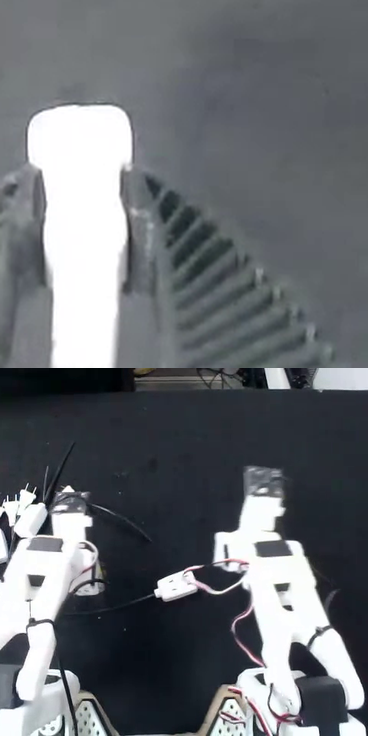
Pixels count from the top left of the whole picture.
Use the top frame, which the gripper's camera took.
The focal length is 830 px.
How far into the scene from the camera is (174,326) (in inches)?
3.92

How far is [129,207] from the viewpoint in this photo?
4.92 inches

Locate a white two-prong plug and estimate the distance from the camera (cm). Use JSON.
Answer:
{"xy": [81, 208], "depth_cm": 12.4}

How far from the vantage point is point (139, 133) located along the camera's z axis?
0.529 ft

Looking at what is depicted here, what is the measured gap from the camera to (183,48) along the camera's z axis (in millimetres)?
159

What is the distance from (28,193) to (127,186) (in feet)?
0.053

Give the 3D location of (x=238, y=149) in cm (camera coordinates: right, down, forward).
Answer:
(1.0, -0.7, 16.1)

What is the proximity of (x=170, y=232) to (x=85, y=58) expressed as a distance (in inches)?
2.18

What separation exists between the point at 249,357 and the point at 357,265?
0.243ft

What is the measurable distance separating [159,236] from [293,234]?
0.053 meters

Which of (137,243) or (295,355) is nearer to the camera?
(295,355)

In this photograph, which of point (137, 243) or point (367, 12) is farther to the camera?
point (367, 12)

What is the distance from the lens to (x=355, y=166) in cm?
16.1

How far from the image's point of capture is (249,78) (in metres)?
0.159

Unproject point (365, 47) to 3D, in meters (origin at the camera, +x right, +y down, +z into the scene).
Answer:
(0.034, -0.026, 0.157)

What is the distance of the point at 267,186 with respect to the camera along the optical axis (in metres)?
0.162

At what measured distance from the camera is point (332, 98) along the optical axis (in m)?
0.159

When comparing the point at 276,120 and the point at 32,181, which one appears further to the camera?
the point at 276,120
